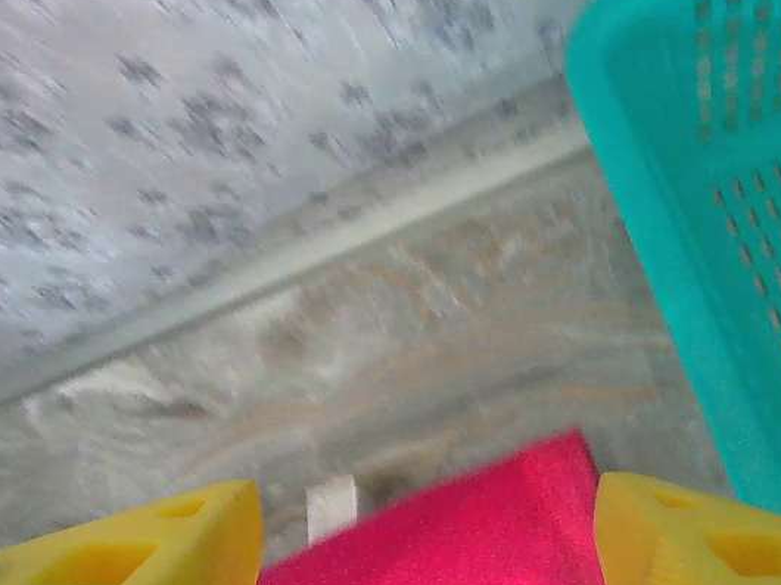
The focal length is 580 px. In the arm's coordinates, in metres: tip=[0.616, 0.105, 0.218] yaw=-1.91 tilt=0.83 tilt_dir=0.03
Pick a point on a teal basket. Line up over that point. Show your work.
Teal basket: pixel (730, 68)
Going straight down, the gripper lands at: (581, 482)
Offset right in the image: about 0.081 m
Offset up in the image: about 0.155 m
Image right, in the arm's axes = (cos(yaw), sin(yaw)) = (cos(-1.91), sin(-1.91)) = (-0.333, -0.943)
Image up, in the arm's axes = (-sin(yaw), cos(yaw)) = (0.943, -0.333)
Move = offset right * image right + offset up * image up = 0.081 * (-0.333, -0.943) + 0.155 * (0.943, -0.333) = (0.119, -0.128) m
Target = tip + move = (0.616, 0.105) + (0.119, -0.128) = (0.735, -0.023) m
Distance to move = sqrt(0.119^2 + (-0.128)^2) = 0.175 m
Already lined up (within 0.02 m)? 0.175 >= 0.02, so no
